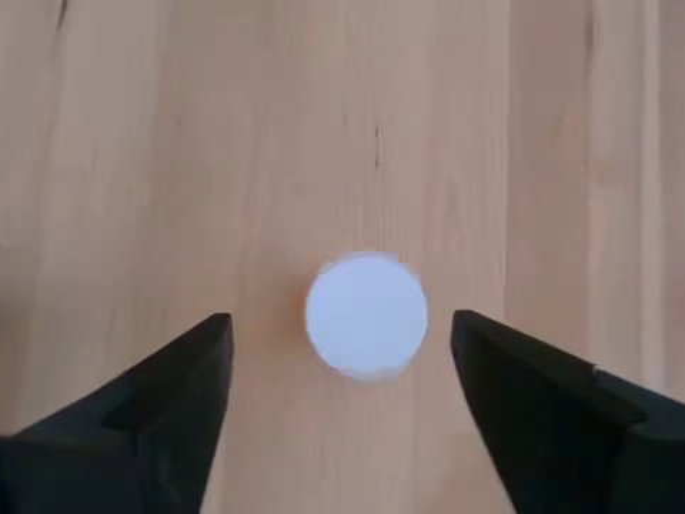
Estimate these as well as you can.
Q1. Compared with the jaws, is the white cap at (367, 314) on the left or the right?
A1. Right.

